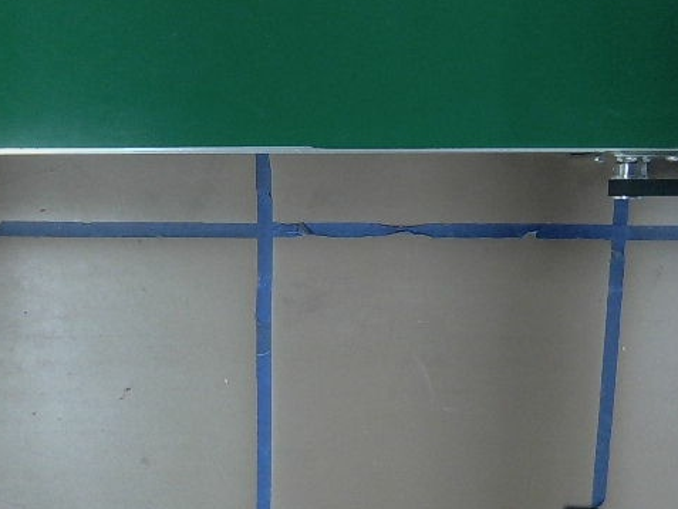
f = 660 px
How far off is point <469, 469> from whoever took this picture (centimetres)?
46.4 cm
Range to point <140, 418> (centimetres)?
44.7 cm
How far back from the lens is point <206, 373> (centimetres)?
44.7 cm
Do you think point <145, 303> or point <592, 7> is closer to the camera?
point <592, 7>
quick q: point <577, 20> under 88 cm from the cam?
yes
